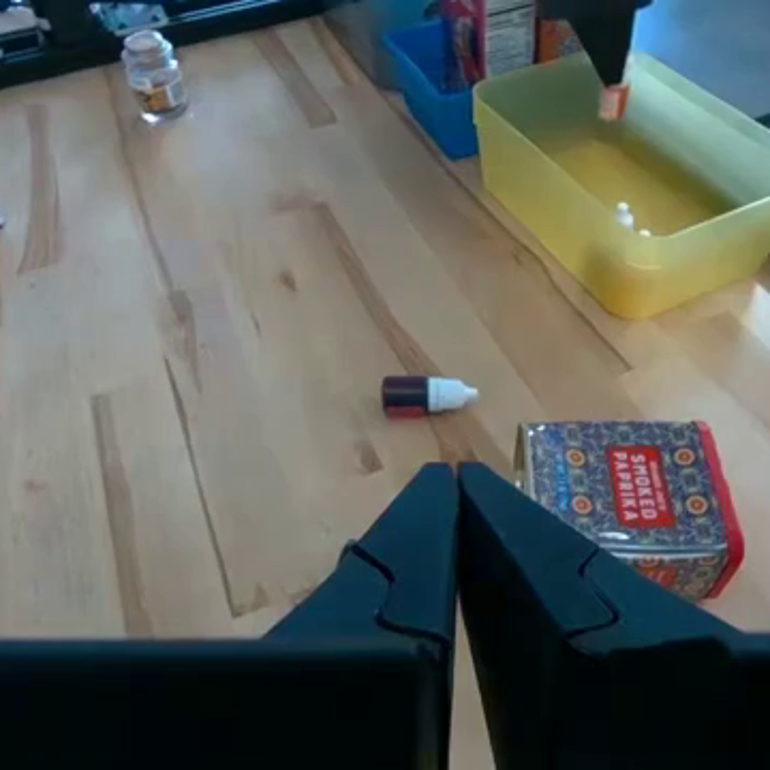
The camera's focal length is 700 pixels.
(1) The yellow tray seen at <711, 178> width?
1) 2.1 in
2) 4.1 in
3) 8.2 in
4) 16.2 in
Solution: 3
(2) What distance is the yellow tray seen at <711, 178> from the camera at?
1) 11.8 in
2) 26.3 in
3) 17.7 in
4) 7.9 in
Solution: 3
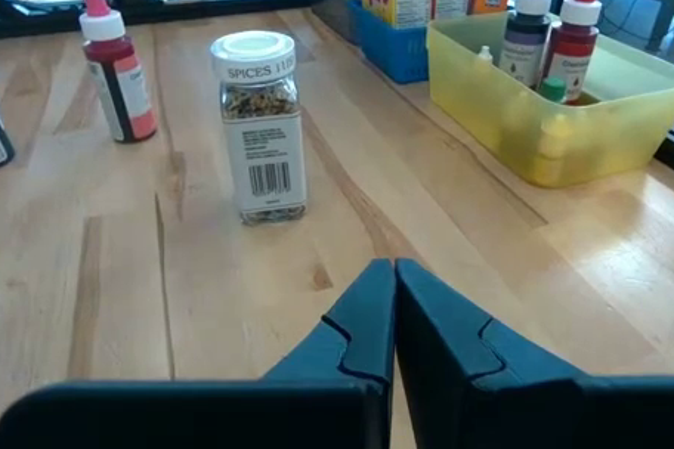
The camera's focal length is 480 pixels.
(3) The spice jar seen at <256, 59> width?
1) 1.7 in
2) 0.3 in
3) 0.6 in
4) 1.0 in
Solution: 1
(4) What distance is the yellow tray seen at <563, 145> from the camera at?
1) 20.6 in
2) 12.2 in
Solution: 2
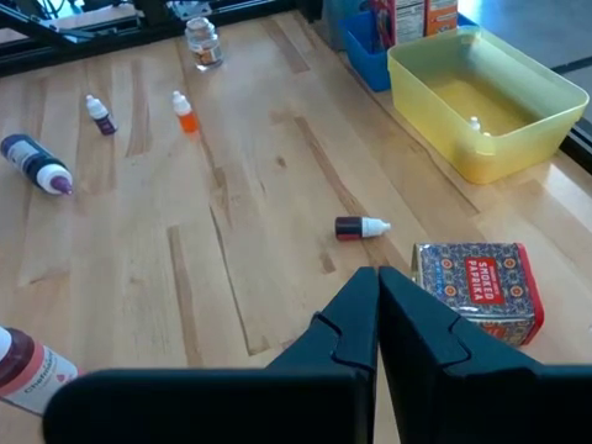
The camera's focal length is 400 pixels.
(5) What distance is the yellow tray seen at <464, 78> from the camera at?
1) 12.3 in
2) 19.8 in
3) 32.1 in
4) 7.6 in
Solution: 2
